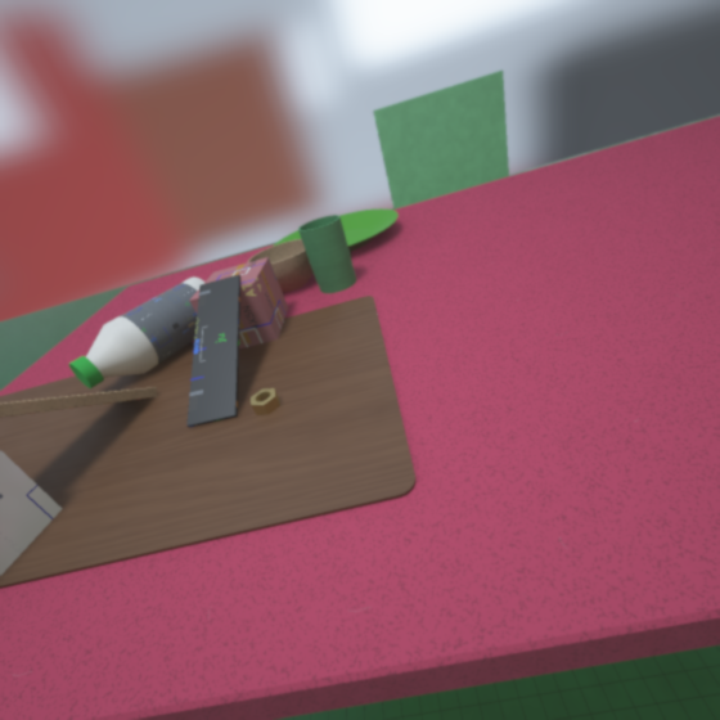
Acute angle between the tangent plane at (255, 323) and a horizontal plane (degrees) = 90
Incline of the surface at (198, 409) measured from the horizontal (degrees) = 28
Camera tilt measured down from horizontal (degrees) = 31
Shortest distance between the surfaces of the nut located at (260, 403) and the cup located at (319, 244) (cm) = 19.9
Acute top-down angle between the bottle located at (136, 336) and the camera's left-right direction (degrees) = 56
